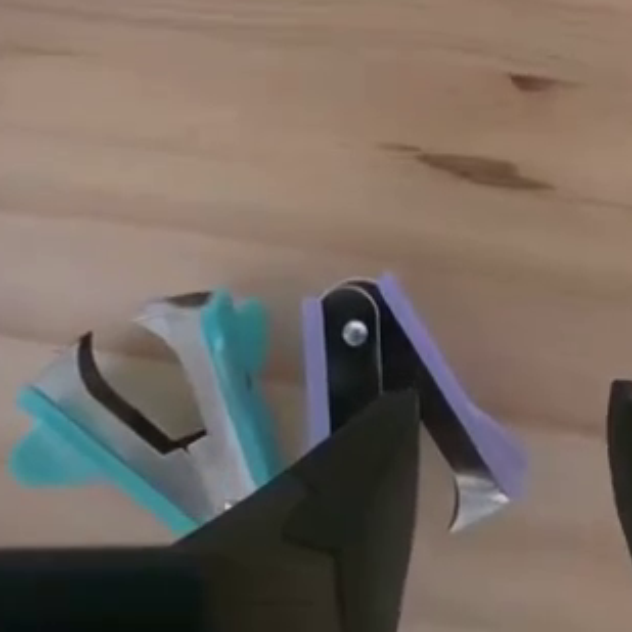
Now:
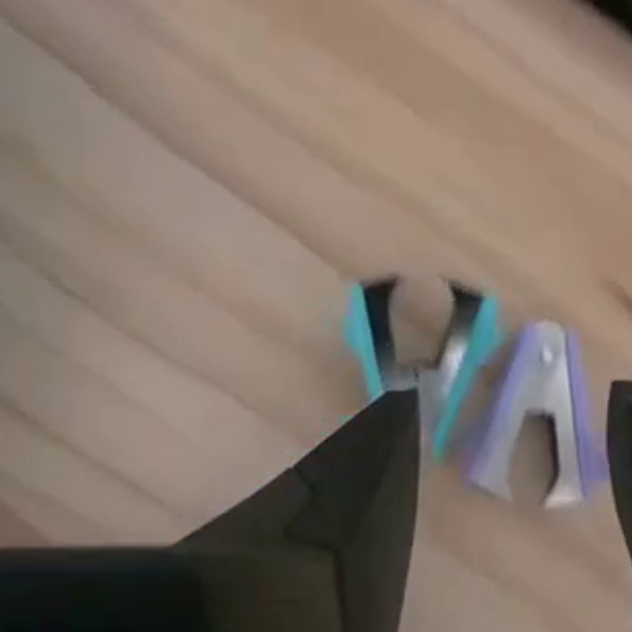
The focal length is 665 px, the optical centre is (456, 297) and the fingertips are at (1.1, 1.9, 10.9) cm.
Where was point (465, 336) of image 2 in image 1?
[211, 356]
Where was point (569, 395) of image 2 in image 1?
[423, 369]
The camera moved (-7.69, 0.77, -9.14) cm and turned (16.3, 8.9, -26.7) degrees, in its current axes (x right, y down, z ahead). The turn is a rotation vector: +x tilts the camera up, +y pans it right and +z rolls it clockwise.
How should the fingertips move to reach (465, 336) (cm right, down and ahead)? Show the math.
Match in image 1: (211, 356)
Lens distortion: small
With the camera's turn undone = (211, 356) rotated by (-16.3, -8.9, 26.7) degrees = (28, 401)
Shift in x = 28 − 465 = -437 px
Pixels from centre = 28 − 456 = -428 px
Depth = (focal length × move right − pixels from centre × move ahead) ÷ shift = (665 × (-7.69) − (-428) × (-9.14)) ÷ (-437) = (-5113.85 − 3911.92) ÷ (-437) = -9025.77 ÷ (-437) = 20.7 cm
Right of the camera = (x − centre x) × depth ÷ focal length = (465 − 456) × 20.7 ÷ 665 = 0.3 cm
Down from the camera = (y − centre y) × depth ÷ focal length = (336 − 297) × 20.7 ÷ 665 = 1.2 cm
From the fingertips = (right, down, depth) − fingertips = (0.3, 1.2, 20.7) − (1.1, 1.9, 10.9) = (-0.8, -0.7, 9.8) cm
Is that point where the fingertips would close? no
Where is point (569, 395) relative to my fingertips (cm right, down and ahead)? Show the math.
Match in image 1: (423, 369)
Lens distortion: small
With the camera's turn undone = (423, 369) rotated by (-16.3, -8.9, 26.7) degrees = (237, 519)
Shift in x = 237 − 569 = -332 px
Pixels from centre = 237 − 456 = -219 px
Depth = (focal length × move right − pixels from centre × move ahead) ÷ shift = (665 × (-7.69) − (-219) × (-9.14)) ÷ (-332) = (-5113.85 − 2001.66) ÷ (-332) = -7115.51 ÷ (-332) = 21.4 cm
Right of the camera = (x − centre x) × depth ÷ focal length = (569 − 456) × 21.4 ÷ 665 = 3.6 cm
Down from the camera = (y − centre y) × depth ÷ focal length = (395 − 297) × 21.4 ÷ 665 = 3.2 cm
From the fingertips = (right, down, depth) − fingertips = (3.6, 3.2, 21.4) − (1.1, 1.9, 10.9) = (2.5, 1.3, 10.5) cm
Is that point where the fingertips would close? no
